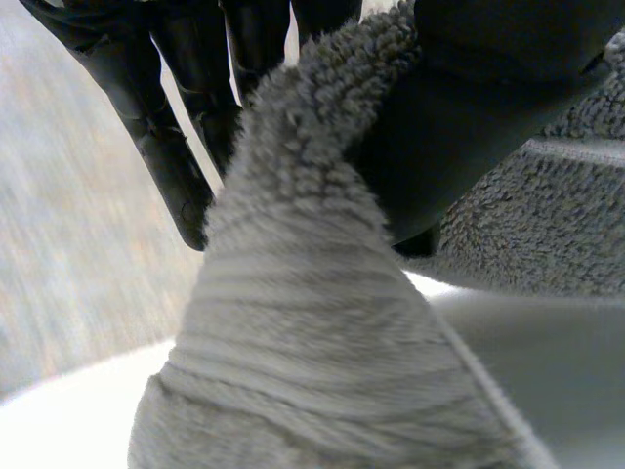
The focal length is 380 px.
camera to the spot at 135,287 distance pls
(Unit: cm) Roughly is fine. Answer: I'd estimate 58 cm.
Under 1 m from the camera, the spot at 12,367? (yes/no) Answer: yes
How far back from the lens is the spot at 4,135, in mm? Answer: 528 mm.
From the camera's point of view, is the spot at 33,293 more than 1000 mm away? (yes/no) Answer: no
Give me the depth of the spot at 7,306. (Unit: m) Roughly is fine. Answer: It's 0.54 m away.
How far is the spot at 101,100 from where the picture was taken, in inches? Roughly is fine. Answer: The camera is 22 in from the spot at 101,100.
